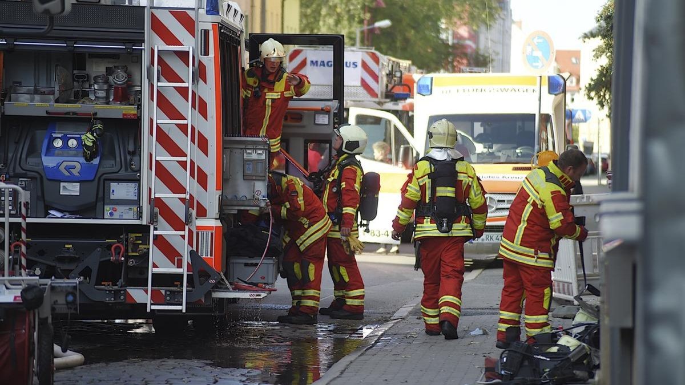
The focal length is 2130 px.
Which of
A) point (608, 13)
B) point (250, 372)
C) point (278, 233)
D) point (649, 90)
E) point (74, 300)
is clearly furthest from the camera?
point (608, 13)

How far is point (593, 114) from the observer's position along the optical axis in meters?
74.7

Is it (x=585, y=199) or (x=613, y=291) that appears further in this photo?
(x=585, y=199)

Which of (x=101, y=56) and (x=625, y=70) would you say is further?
(x=101, y=56)

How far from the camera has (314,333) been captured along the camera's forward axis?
18141 mm

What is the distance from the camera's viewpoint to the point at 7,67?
16.3m

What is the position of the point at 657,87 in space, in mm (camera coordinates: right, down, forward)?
(753, -251, 5102)

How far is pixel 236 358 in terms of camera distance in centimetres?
1562

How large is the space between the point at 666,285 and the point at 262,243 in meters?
12.2

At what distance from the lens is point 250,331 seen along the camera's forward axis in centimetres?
1820

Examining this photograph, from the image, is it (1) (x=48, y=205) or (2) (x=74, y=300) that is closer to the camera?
(2) (x=74, y=300)

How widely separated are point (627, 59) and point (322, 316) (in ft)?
40.1

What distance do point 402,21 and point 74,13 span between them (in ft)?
205

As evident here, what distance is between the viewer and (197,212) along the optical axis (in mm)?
15703

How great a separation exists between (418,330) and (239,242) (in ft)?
6.05

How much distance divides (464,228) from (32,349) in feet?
20.3

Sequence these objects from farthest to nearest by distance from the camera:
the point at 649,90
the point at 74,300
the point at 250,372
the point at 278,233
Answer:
the point at 278,233
the point at 250,372
the point at 74,300
the point at 649,90

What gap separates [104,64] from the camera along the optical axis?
16.4 metres

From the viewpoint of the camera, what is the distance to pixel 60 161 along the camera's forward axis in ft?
53.1

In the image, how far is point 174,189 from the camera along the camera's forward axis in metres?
15.6

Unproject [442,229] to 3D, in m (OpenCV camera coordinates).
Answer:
(0.79, 0.29, 16.92)

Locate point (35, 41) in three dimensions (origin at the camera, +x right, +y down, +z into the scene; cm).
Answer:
(-222, -109, 1541)

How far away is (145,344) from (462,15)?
199 feet
